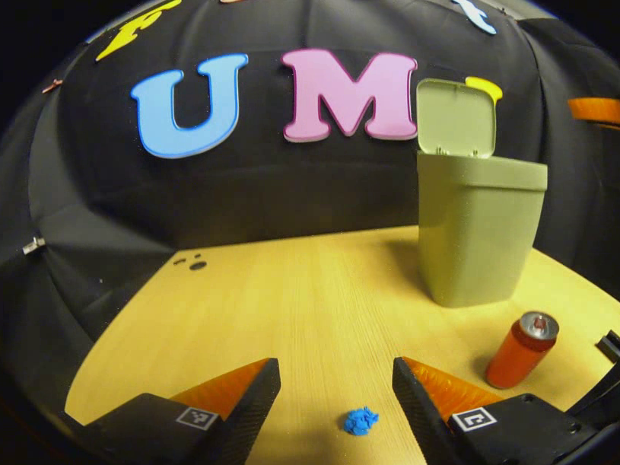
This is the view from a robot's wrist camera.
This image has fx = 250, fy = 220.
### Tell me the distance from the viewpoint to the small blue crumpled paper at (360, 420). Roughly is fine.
~17 centimetres

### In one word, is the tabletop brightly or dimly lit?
Brightly.

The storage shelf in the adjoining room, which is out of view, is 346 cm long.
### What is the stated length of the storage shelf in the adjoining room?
The stated length of the storage shelf is 346 cm.

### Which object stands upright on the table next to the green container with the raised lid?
A red-orange beverage can.

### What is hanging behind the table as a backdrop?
A black sheet of material decorated with colorful letters hangs behind the table.

